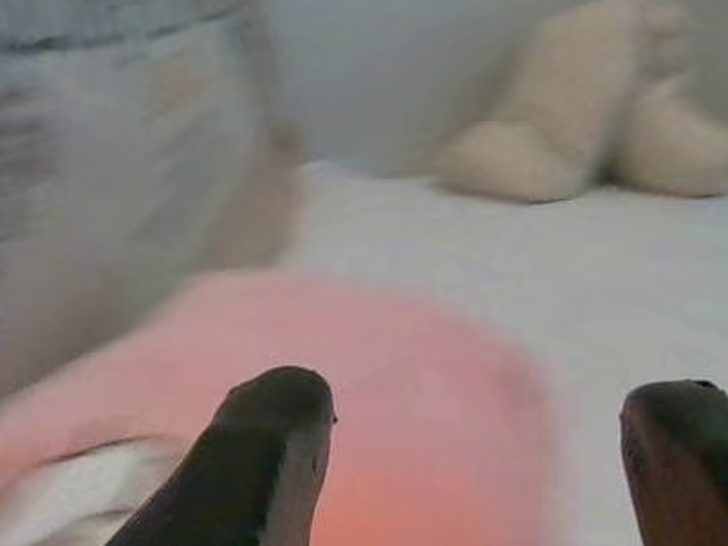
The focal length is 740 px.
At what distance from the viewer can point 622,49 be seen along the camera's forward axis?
3.447 ft

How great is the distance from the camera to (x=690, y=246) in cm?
86.9

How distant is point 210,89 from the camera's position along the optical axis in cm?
82.3

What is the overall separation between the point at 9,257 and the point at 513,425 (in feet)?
0.891

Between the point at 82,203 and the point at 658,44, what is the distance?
2.945ft

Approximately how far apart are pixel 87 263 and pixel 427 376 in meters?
0.227

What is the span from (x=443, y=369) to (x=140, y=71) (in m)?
0.384

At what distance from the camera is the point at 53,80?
46.7 cm

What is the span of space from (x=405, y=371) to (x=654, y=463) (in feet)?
0.905

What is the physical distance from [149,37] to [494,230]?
18.23 inches

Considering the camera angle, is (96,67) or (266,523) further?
(96,67)

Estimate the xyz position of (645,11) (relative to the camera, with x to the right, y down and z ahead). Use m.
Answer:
(0.408, -0.376, 1.053)

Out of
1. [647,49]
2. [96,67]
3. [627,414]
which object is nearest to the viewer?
[627,414]

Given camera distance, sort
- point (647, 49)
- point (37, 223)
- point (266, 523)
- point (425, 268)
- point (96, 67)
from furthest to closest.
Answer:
point (647, 49)
point (425, 268)
point (96, 67)
point (37, 223)
point (266, 523)

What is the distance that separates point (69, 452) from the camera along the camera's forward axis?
26.1 centimetres

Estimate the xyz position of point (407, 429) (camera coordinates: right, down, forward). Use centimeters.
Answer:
(1.9, 6.8, 31.3)

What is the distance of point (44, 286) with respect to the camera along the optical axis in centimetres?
40.5

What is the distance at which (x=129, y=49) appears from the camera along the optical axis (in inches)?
23.62

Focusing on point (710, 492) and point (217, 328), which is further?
point (217, 328)

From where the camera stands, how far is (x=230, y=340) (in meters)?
0.351

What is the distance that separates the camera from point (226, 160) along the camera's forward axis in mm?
840

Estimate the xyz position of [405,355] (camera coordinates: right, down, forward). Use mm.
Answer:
(22, 43, 378)

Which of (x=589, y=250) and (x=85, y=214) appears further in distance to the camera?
(x=589, y=250)
